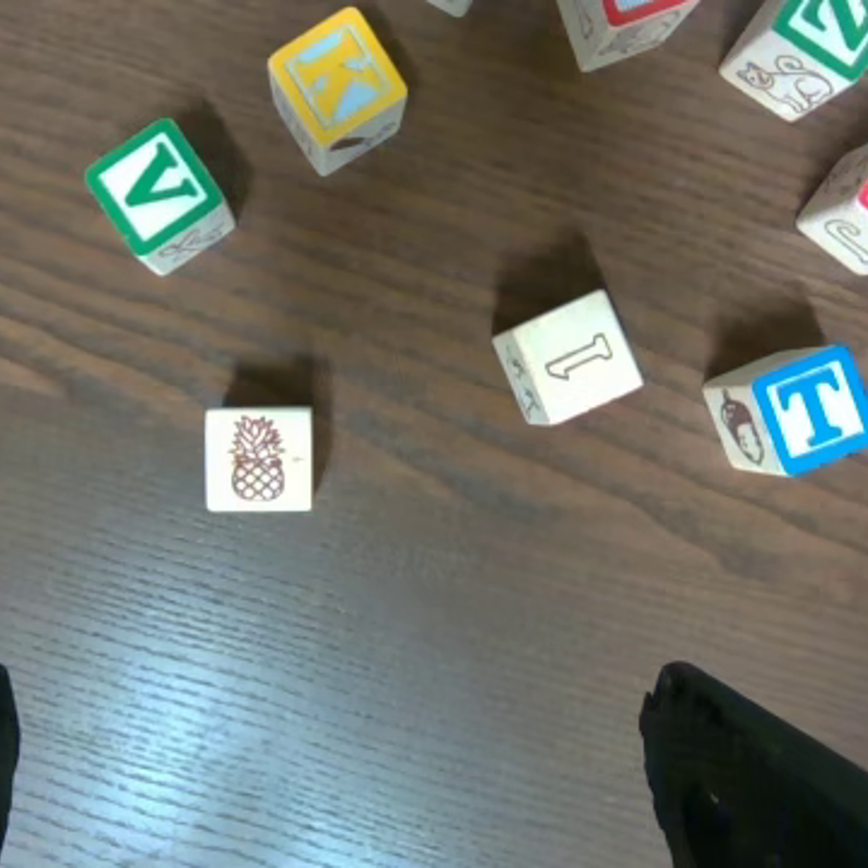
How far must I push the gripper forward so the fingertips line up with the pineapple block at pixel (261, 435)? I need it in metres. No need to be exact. Approx. 0.13m.
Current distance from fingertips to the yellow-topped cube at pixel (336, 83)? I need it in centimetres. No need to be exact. Something like 18cm.
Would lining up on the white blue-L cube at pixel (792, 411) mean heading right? yes
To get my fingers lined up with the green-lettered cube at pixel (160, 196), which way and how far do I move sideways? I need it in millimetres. 46mm to the left or so.
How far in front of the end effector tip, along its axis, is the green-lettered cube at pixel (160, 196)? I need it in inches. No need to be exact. Close to 6in.
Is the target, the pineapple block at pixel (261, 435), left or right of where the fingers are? Left, no doubt.
